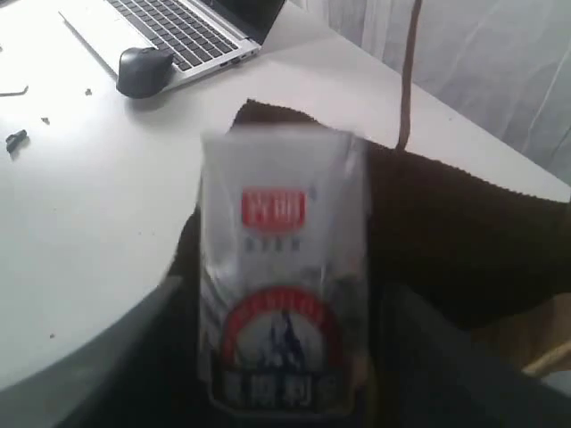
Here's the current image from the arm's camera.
Q: distance between point (211, 304) and point (549, 153), in inches? Return JSON.
=> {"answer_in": 28.4}
Q: distance between point (508, 309) and point (401, 144), in inches? Return JSON.
=> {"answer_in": 15.8}
Q: distance between point (104, 84) and point (469, 406), in inches? Return JSON.
=> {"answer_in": 28.5}
Point (469, 406) — depth, in inches? Return JSON.
=> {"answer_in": 2.6}
If I'm looking through this camera, how far away is point (549, 153), in inches? Return JSON.
=> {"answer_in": 26.8}
Taking point (211, 304) as the reference, how far behind it is point (104, 84) in depth, in inches? Return JSON.
=> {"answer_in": 23.1}
